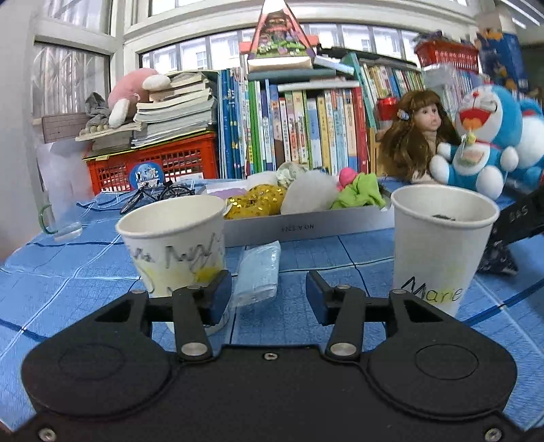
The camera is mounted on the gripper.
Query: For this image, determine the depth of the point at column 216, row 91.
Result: 54.4 cm.
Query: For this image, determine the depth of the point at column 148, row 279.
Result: 14.5 cm.
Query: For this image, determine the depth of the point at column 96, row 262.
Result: 27.4 cm.
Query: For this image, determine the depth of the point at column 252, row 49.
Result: 57.2 cm.
